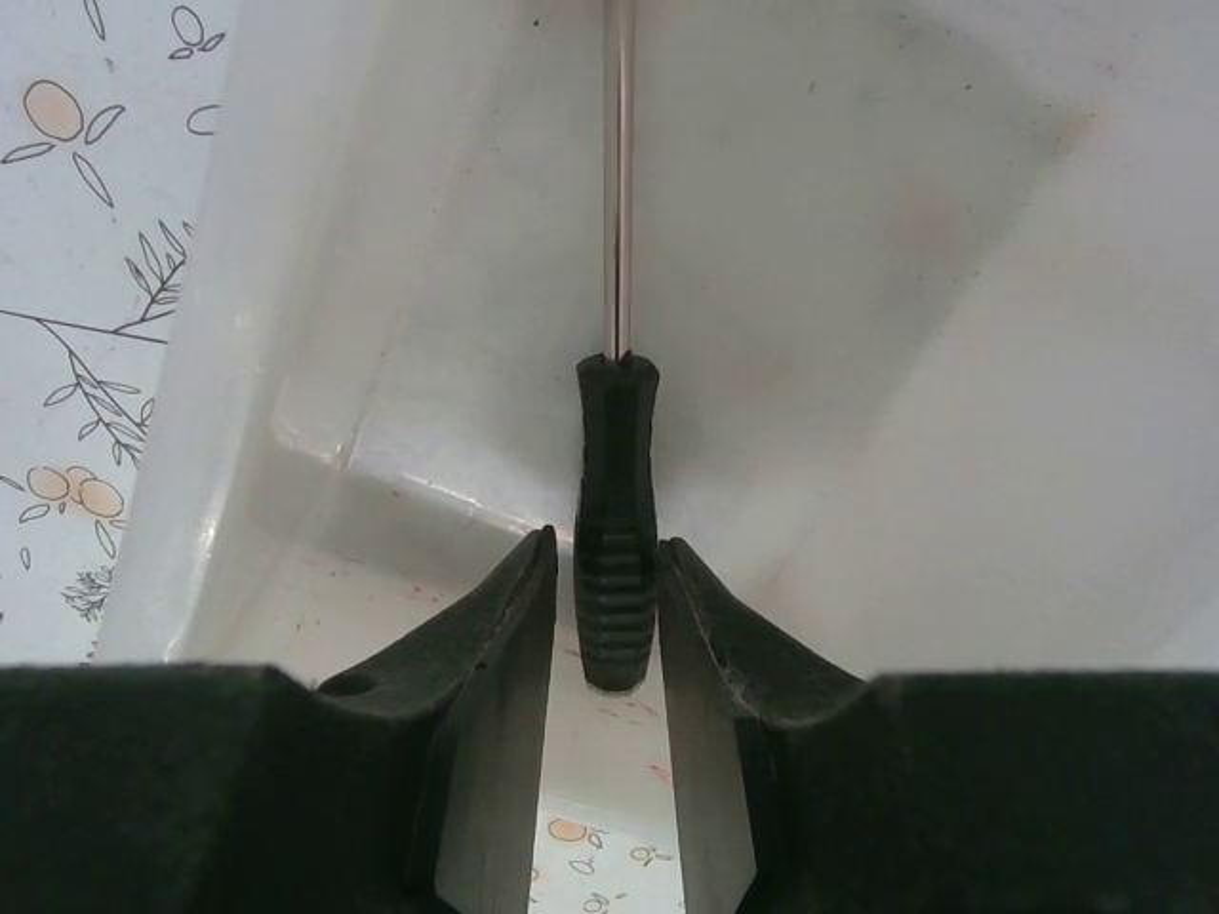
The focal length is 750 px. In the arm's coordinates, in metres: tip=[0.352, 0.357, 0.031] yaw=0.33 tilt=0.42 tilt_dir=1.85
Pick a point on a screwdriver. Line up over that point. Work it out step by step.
Screwdriver: at (616, 499)
Spot straight below the gripper: (604, 550)
Gap right in the picture ≈ 0.002 m
Gap up in the picture ≈ 0.013 m
Picture right, in the arm's axes = (cos(yaw), sin(yaw)) = (cos(0.33), sin(0.33)) = (0.946, 0.324)
Picture up, in the arm's axes = (-sin(yaw), cos(yaw)) = (-0.324, 0.946)
Move = gap right * picture right + gap up * picture up = 0.002 * (0.946, 0.324) + 0.013 * (-0.324, 0.946) = (-0.002, 0.013) m
Target = tip + move = (0.352, 0.357) + (-0.002, 0.013) = (0.350, 0.370) m
Distance to move = sqrt((-0.002)^2 + 0.013^2) = 0.013 m
Lined up to begin with (within 0.02 m)? 0.013 < 0.02, so yes
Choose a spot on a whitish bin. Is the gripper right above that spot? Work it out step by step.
Whitish bin: at (915, 362)
Spot straight below the gripper: (604, 550)
Gap right in the picture ≈ 0.064 m
Gap up in the picture ≈ 0.033 m
Picture right, in the arm's axes = (cos(yaw), sin(yaw)) = (cos(0.33), sin(0.33)) = (0.946, 0.324)
Picture up, in the arm's axes = (-sin(yaw), cos(yaw)) = (-0.324, 0.946)
Move = gap right * picture right + gap up * picture up = 0.064 * (0.946, 0.324) + 0.033 * (-0.324, 0.946) = (0.050, 0.052) m
Target = tip + move = (0.352, 0.357) + (0.050, 0.052) = (0.402, 0.409) m
Distance to move = sqrt(0.050^2 + 0.052^2) = 0.072 m
Lined up (within 0.02 m)? 0.072 >= 0.02, so no
